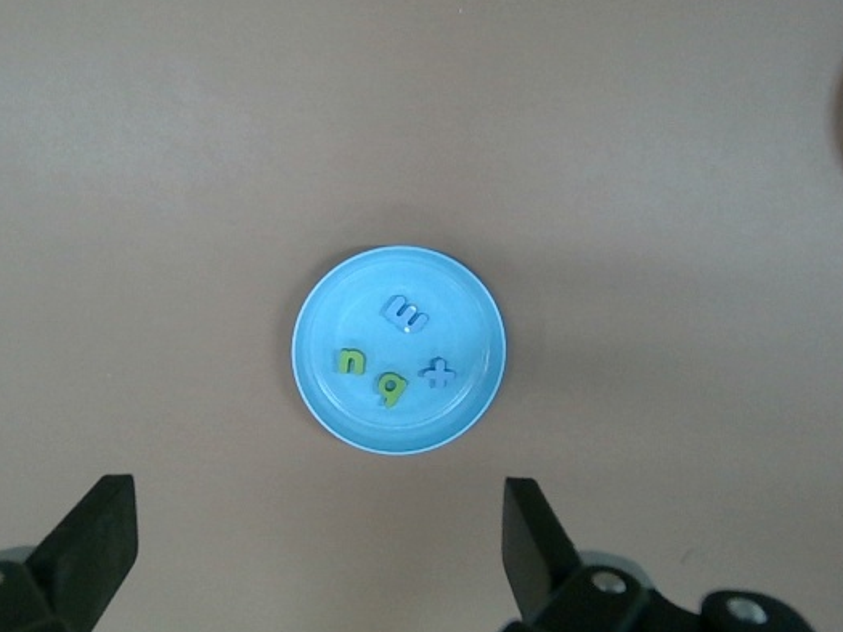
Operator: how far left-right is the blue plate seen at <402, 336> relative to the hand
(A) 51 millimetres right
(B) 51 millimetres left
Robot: A
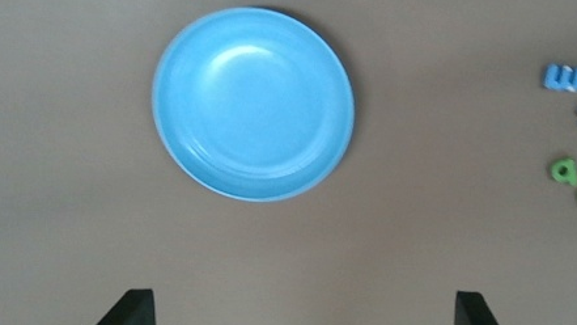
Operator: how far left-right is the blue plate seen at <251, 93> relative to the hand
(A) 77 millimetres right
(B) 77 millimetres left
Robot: B
